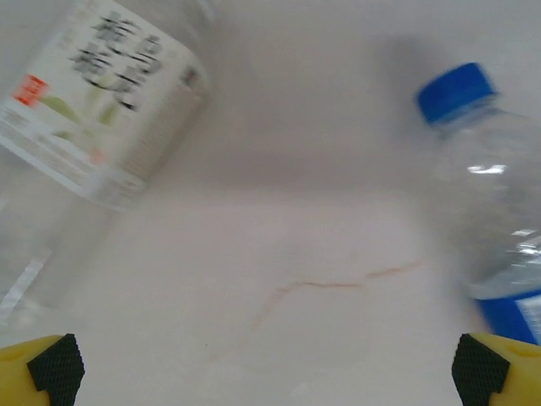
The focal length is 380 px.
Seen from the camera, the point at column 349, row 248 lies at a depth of 19.6 cm.
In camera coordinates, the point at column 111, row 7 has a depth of 16.7 cm.
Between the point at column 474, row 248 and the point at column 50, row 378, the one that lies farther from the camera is the point at column 474, row 248.
